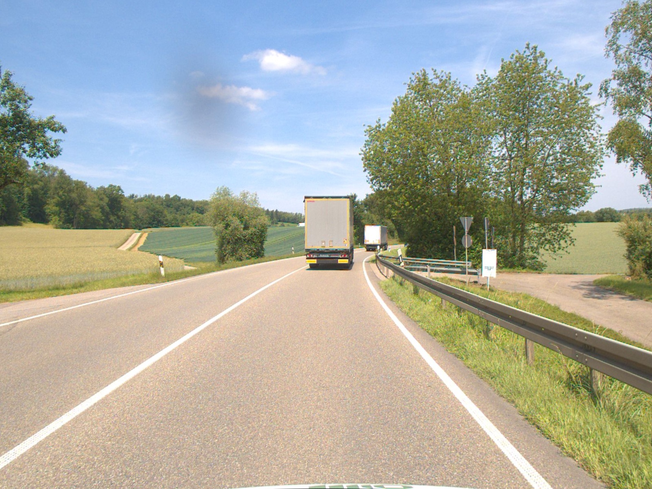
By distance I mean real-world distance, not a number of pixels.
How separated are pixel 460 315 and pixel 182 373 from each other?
5.38 metres

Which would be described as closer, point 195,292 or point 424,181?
point 195,292

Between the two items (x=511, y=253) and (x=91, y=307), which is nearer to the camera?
(x=91, y=307)

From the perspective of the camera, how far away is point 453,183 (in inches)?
1884

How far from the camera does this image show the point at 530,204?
46176 millimetres

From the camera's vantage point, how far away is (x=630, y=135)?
26584mm

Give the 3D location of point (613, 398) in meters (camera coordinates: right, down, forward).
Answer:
(2.56, 1.30, 5.86)

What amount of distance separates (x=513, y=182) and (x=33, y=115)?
3079 cm

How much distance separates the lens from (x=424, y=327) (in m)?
12.2

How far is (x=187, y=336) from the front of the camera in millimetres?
10751

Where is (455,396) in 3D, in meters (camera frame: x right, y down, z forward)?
(1.31, 1.47, 6.70)

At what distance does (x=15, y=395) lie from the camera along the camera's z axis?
6640mm

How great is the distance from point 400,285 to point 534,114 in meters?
29.5

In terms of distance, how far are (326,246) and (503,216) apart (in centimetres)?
1777

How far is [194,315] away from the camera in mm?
14019

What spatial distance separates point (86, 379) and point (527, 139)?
4288 cm

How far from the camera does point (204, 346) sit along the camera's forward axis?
383 inches

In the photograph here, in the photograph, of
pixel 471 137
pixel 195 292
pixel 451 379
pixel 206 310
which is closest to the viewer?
pixel 451 379

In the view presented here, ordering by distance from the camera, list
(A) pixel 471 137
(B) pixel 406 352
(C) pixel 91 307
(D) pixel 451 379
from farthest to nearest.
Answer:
(A) pixel 471 137 > (C) pixel 91 307 > (B) pixel 406 352 > (D) pixel 451 379

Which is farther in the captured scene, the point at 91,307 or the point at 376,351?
the point at 91,307

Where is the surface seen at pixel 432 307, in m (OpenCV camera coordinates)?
(2.25, 1.27, 13.85)

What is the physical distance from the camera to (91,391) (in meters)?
6.79

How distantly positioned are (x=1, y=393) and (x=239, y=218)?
69934 millimetres
